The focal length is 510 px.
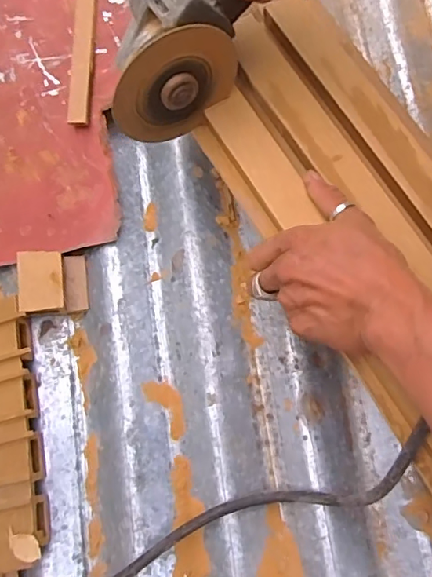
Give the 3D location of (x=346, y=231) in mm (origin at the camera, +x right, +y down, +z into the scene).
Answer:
(93, -39, 350)

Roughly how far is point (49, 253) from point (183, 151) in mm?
156

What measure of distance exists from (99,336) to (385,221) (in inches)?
10.34

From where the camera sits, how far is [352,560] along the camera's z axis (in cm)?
38.7

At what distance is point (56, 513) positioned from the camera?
43.5cm

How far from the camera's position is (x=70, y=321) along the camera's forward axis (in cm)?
48.8

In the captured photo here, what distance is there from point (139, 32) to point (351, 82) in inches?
6.85

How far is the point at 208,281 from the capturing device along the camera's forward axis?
46.3 cm

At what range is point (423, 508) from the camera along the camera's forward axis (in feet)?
1.276

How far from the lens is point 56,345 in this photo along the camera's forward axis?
18.78 inches

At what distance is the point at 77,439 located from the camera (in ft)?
1.492

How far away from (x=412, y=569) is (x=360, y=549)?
0.043 meters

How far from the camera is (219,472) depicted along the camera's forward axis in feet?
1.355

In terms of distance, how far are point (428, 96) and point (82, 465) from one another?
0.462 meters

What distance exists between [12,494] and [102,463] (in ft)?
0.227

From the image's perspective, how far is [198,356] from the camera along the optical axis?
44.4 cm

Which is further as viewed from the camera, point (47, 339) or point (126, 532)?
point (47, 339)

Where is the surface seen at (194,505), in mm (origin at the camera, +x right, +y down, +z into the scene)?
(-15, 176, 415)

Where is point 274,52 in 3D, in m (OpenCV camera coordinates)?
(0.053, -0.201, 0.444)
